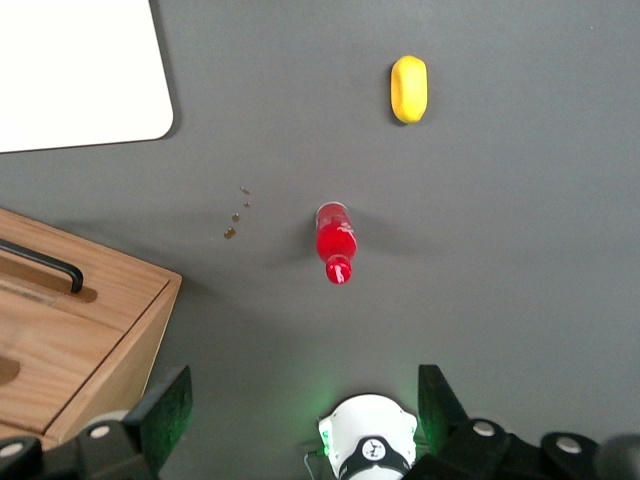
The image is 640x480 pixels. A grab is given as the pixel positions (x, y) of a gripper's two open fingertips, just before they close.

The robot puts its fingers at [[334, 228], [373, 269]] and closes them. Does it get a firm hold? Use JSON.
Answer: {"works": false, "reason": "slips"}

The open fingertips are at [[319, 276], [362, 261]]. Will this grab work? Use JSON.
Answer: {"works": true}

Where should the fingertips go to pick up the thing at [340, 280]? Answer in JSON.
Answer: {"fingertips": [[316, 265], [359, 259]]}

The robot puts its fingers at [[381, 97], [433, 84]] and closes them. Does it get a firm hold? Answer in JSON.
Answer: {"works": true}

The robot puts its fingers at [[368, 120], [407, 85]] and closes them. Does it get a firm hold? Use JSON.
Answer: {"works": false, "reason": "finger_hits_object"}

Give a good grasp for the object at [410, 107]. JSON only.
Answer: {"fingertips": [[384, 92], [429, 88]]}

